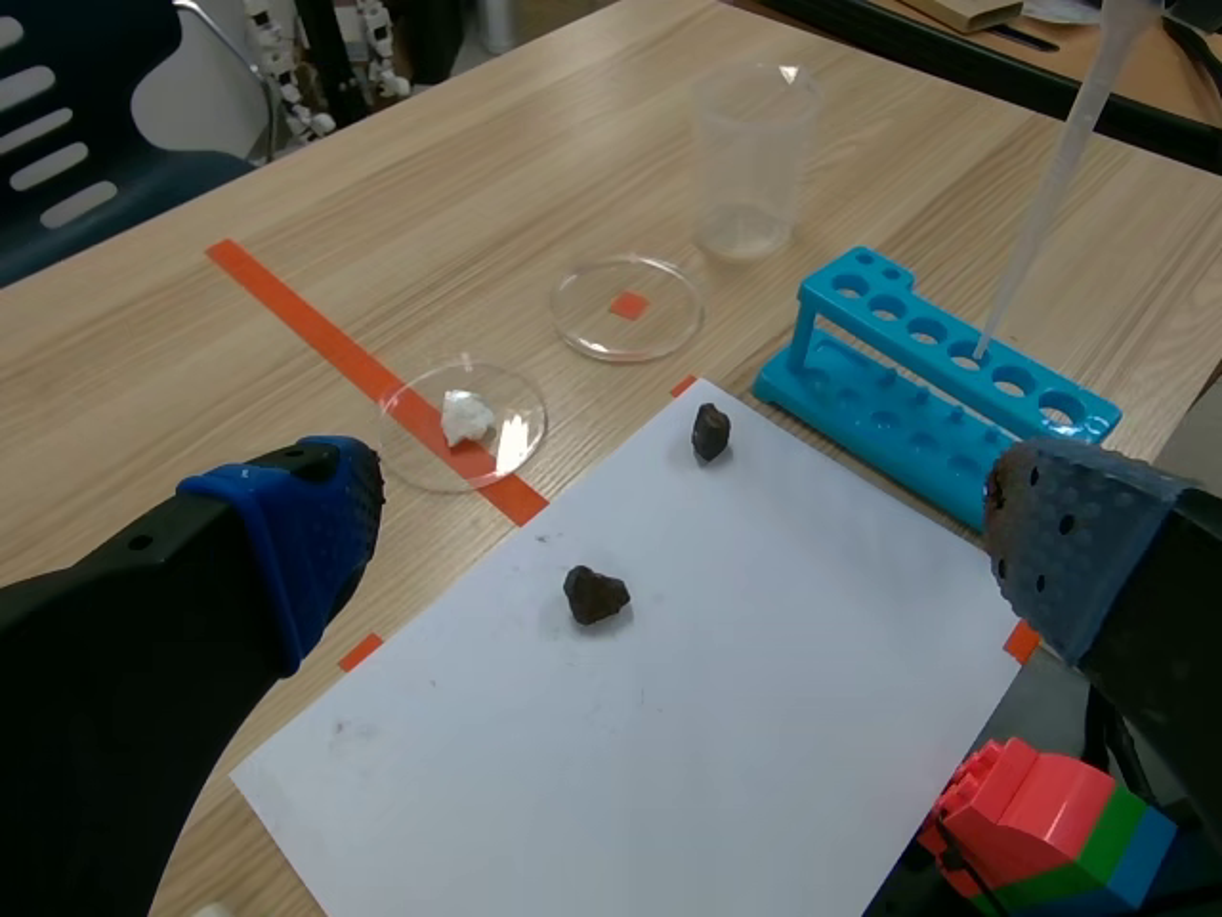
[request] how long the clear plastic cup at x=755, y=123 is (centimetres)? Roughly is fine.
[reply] Approximately 12cm.
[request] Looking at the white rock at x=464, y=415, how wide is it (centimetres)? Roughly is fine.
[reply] Approximately 3cm.
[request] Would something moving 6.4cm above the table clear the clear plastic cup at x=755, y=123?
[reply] Nope.
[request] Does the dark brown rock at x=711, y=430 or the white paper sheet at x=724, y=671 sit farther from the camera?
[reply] The dark brown rock.
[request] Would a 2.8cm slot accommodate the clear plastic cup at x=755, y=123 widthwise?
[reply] Nope.
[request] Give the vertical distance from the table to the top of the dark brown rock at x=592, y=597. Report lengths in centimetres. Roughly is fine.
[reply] Approximately 2cm.
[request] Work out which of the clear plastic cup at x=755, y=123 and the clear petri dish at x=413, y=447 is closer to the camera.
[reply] The clear petri dish.
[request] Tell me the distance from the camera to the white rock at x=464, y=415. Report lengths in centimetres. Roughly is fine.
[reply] Approximately 40cm.
